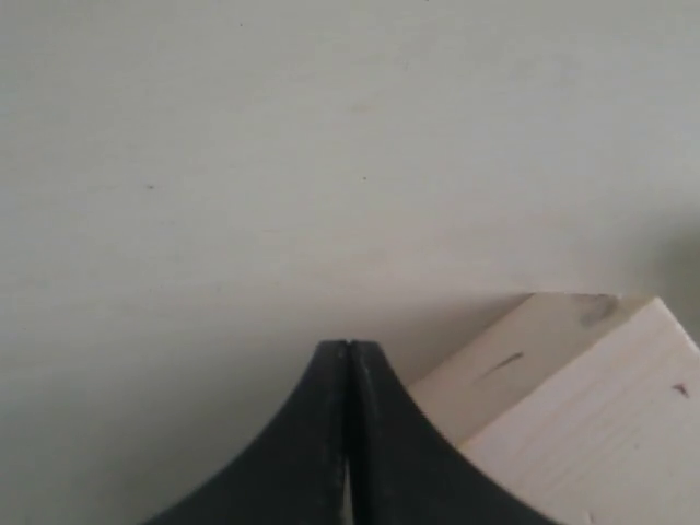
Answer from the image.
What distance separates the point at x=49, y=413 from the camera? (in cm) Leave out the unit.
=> 20.6
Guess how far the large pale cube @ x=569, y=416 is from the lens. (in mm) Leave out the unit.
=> 132
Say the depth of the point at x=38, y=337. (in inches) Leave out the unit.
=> 8.2
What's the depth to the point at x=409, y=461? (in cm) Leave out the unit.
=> 7.2
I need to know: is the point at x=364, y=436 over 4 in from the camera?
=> No
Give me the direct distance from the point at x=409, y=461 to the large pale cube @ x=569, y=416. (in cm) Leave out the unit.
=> 7.6
